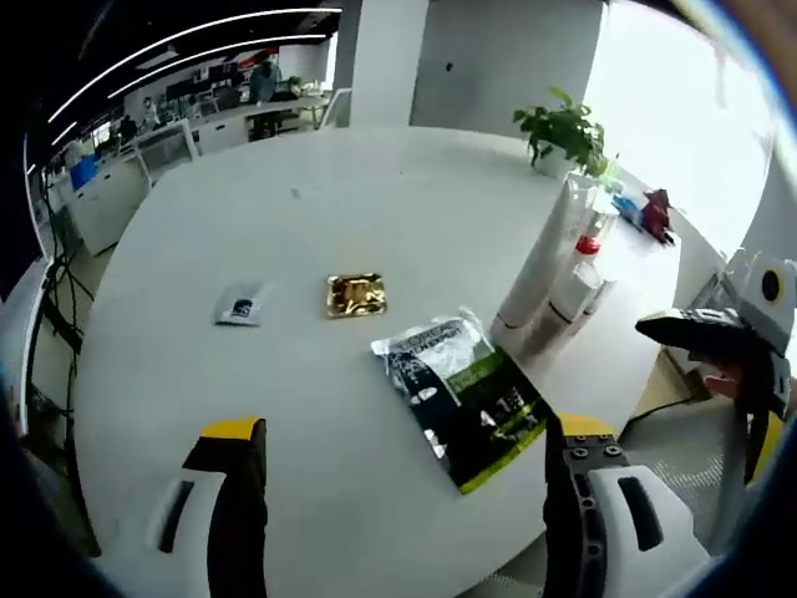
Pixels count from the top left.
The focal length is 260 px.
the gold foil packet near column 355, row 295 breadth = 6 centimeters
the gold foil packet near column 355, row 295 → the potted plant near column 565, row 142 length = 89 centimeters
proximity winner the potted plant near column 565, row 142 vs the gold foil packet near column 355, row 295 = the gold foil packet
